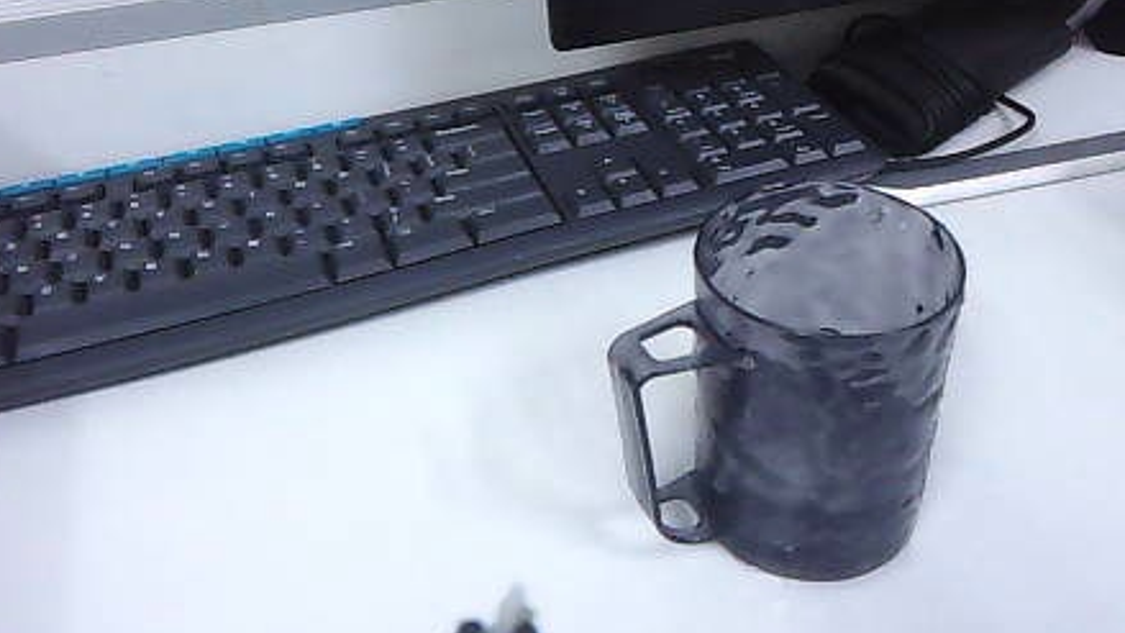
- Moving sideways, through which edge could the dark cup leave the frame only after the longer trip: right or left? Format: JSON
- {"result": "left"}
- The black keyboard at (49, 288) would vanish from the frame earliest under a pan in which direction, right or left? Format: JSON
- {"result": "right"}
- For someone looking through this camera's viewfinder, is the dark cup on their left or right? Format: JSON
- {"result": "right"}
